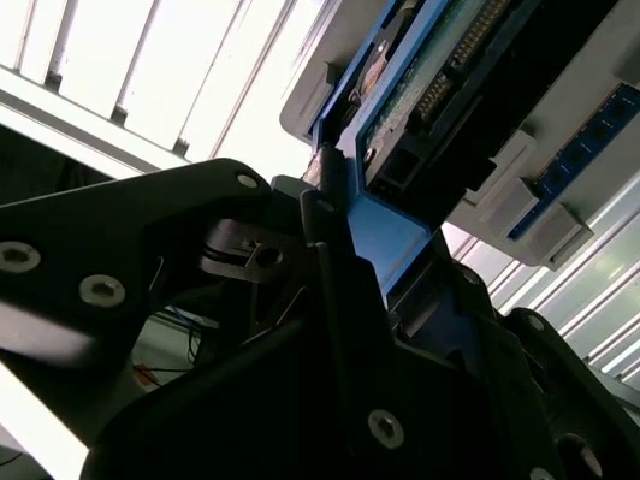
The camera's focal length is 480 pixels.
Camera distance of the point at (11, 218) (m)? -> About 0.073 m from the camera.
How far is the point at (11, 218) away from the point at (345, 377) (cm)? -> 5.6 cm
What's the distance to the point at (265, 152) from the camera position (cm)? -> Estimated at 29.8 cm.
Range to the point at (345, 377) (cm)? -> Estimated at 6.9 cm.
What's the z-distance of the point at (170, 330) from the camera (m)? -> I'd estimate 1.302 m.
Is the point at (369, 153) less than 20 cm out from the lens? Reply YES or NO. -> YES
